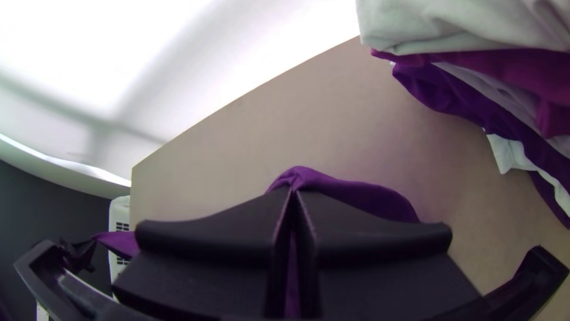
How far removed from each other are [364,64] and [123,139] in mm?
759

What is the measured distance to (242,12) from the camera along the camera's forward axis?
308 mm

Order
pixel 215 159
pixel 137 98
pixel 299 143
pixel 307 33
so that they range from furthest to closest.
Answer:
pixel 137 98
pixel 215 159
pixel 307 33
pixel 299 143

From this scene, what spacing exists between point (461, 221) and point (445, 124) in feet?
0.350

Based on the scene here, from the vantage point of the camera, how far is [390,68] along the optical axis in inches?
9.79

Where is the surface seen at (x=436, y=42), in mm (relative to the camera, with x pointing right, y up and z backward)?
(83, 62, -90)

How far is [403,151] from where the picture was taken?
0.739ft

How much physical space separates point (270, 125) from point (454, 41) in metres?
0.289

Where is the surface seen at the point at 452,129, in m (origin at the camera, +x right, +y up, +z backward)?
(0.181, 0.028, -0.194)

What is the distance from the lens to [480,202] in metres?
0.163

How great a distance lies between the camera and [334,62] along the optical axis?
0.988 ft

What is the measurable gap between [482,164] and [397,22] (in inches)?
7.19

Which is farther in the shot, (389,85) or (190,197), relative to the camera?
(190,197)

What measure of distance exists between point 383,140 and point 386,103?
1.83 inches

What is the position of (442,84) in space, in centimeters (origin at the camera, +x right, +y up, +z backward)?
(13.2, 6.0, -14.8)

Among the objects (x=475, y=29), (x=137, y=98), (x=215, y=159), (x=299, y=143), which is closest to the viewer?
(x=475, y=29)

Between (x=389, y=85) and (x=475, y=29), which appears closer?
(x=475, y=29)

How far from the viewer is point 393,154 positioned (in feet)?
0.761

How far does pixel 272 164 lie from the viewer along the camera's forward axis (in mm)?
329

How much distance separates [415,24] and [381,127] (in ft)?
0.556

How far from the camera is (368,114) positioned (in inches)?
10.16

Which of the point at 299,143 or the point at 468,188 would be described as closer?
the point at 468,188

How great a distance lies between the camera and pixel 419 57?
114 millimetres
